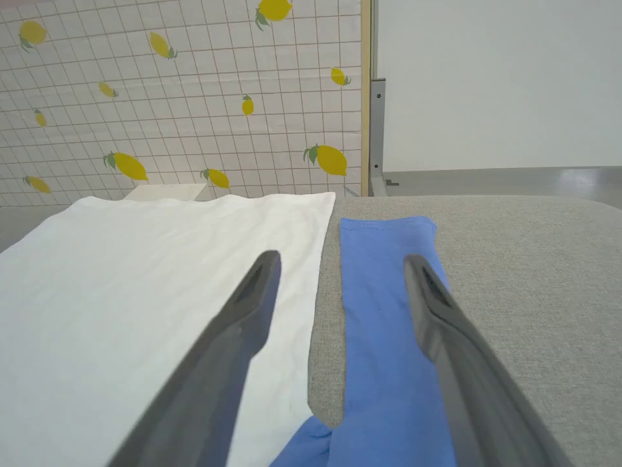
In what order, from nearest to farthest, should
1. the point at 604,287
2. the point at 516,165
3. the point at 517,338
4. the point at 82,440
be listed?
1. the point at 82,440
2. the point at 517,338
3. the point at 604,287
4. the point at 516,165

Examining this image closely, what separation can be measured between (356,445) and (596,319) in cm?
19.6

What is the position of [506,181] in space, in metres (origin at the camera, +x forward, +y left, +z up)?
(1.053, -0.674, 0.179)

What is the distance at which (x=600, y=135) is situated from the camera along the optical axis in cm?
92.2

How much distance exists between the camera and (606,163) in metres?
0.97

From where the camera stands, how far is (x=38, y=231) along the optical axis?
0.38 m

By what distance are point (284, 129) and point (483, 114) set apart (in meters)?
0.61

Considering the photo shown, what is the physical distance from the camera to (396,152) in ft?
3.40

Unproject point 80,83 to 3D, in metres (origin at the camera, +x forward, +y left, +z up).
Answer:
(0.836, 0.593, 0.385)

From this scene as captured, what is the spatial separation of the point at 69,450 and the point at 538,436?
0.23 m

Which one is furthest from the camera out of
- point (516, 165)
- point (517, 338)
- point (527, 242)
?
point (516, 165)

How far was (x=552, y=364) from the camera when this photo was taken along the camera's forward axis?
0.19 metres

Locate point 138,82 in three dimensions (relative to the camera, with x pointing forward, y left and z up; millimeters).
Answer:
(818, 433, 379)

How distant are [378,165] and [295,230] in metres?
0.78

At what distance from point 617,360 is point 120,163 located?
112.4 cm

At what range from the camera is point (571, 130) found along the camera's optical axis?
0.93m

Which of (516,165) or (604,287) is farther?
(516,165)

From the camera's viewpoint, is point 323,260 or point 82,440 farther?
point 323,260

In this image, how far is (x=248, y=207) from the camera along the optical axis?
0.40m

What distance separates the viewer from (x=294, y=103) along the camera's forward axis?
2.640 feet

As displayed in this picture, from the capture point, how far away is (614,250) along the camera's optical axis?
27.8cm

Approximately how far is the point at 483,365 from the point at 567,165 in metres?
1.26

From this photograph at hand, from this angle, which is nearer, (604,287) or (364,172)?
(604,287)
